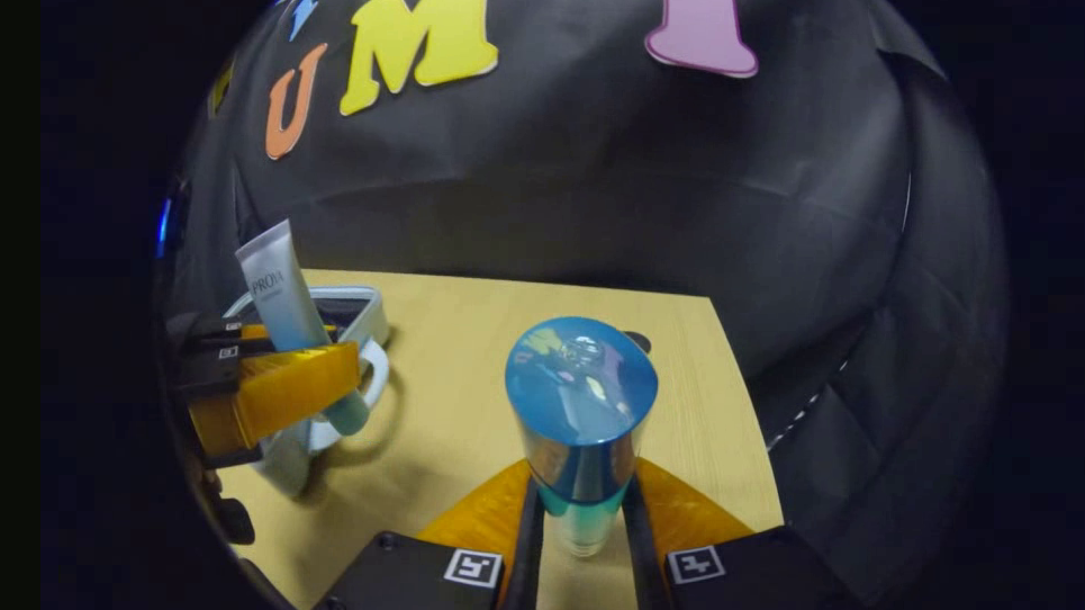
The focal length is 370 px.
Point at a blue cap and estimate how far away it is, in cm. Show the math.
Pixel: (582, 384)
Edge pixels: (505, 387), (638, 427)
Size in the image = √((638 - 505)² + (427 - 387)²) = 139 px
Actual size ≈ 3.0 cm
Distance = focal length × actual size / size in the image = 370 × 3.0 / 139 = 8.0 cm
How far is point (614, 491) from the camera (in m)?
0.097
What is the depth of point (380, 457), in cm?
31.7
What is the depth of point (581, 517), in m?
0.109
